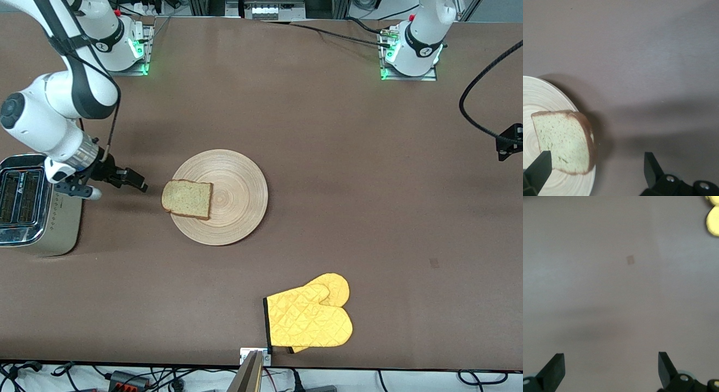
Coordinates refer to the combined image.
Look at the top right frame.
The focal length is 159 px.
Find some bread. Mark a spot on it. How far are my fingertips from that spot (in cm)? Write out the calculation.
Where the fingertips would meet: pixel (599, 156), depth ≈ 16.4 cm
Bread: pixel (564, 141), depth ≈ 27.1 cm
Forward = object depth − fingertip depth = 27.1 − 16.4 = 10.7 cm
Right of the fingertips ≈ -6.7 cm
Down from the fingertips ≈ 1.3 cm
Straight-line distance = √(forward² + right² + down²) = √(10.7² + (-6.7)² + 1.3²) = 12.7 cm
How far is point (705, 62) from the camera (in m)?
0.229
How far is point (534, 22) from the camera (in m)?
0.326
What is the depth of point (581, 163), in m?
0.256
